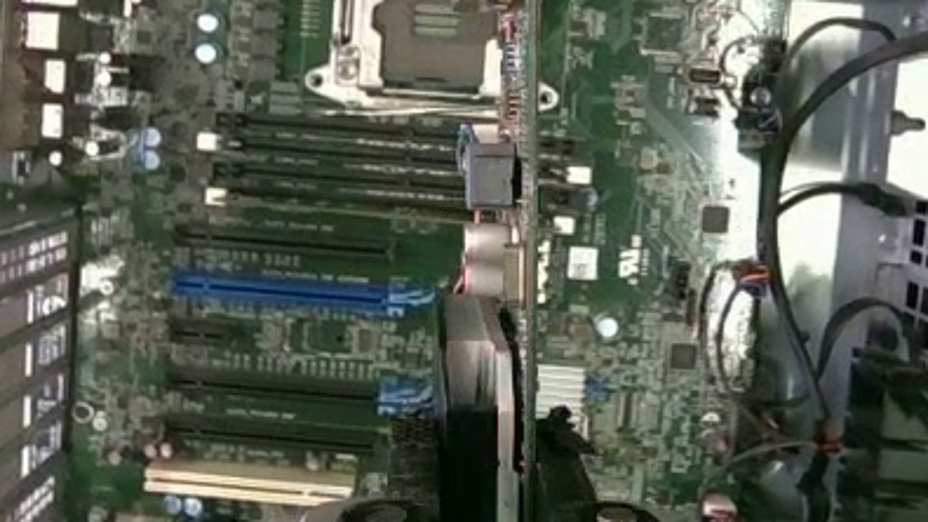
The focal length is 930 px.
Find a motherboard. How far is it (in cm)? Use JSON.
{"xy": [280, 142], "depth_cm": 38.0}
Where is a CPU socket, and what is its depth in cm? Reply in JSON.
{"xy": [409, 52], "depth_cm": 37.6}
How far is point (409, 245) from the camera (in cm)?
38.2
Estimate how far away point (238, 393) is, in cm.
38.9
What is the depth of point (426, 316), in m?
0.384
